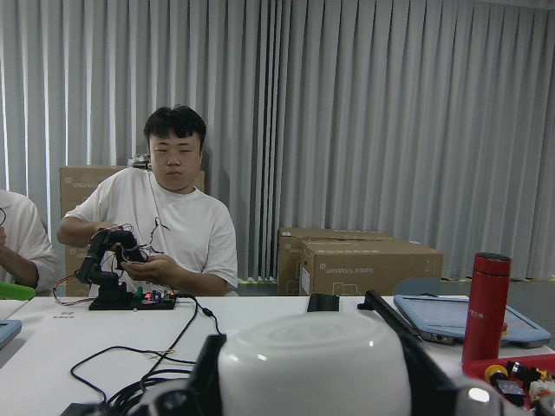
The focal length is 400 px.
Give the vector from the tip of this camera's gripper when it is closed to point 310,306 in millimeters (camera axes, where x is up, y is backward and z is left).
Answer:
(-191, -858, -68)

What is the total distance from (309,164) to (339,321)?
129.44 inches

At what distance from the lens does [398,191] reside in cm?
351.9

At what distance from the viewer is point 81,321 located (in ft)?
2.957

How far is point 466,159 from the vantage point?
3.549 m

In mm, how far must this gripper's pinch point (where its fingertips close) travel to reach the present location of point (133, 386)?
592

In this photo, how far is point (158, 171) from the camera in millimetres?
1367

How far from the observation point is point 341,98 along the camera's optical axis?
3.345 m

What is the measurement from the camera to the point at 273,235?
3409 millimetres

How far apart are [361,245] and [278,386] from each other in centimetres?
289.5

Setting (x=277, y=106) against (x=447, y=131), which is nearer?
(x=277, y=106)

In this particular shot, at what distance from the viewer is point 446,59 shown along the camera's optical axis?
339.8cm

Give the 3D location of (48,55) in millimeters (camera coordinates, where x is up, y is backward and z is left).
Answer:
(1119, -2948, 1698)

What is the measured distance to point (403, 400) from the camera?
0.402 feet

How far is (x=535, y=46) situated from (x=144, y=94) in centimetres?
331.5

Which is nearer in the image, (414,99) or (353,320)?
(353,320)

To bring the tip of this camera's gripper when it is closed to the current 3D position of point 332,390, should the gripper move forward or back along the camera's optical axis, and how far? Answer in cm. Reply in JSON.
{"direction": "back", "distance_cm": 4.7}

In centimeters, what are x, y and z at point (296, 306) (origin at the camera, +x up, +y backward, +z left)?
(-25.5, -104.7, -4.4)

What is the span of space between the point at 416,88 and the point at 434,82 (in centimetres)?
16.0

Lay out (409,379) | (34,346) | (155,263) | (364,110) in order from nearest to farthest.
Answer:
(409,379) < (34,346) < (155,263) < (364,110)

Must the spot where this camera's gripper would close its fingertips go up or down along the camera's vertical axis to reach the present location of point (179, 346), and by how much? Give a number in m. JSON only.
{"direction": "down", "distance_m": 0.221}

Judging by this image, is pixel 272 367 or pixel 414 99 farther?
pixel 414 99

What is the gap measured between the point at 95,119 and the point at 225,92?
1.005m

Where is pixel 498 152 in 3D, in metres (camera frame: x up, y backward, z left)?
(0.497, -3.568, -1.939)

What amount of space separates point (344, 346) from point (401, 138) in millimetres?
3548

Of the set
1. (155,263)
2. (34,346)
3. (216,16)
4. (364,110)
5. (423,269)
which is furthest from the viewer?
(364,110)

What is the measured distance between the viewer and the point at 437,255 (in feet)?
9.091
